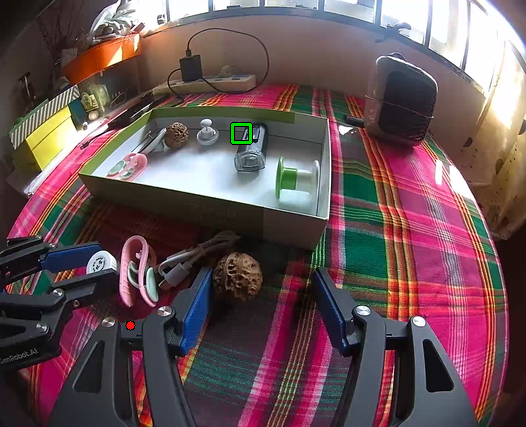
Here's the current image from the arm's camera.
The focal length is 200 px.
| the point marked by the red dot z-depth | 6.5 cm |
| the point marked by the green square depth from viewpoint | 23.1 cm |
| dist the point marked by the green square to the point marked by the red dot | 22.7 cm |
